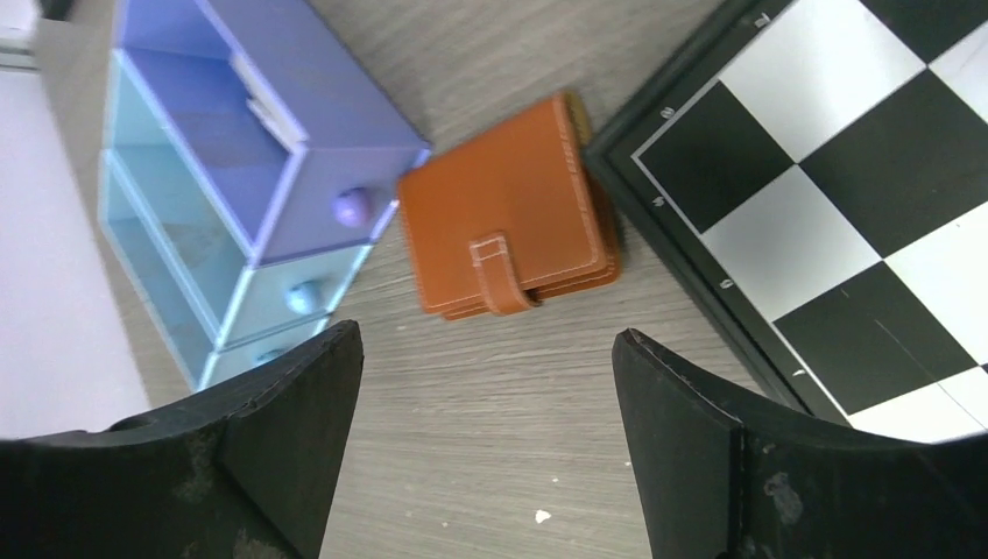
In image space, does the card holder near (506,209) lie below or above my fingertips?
above

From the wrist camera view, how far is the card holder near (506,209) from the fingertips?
8.0 cm

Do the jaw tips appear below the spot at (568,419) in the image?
no

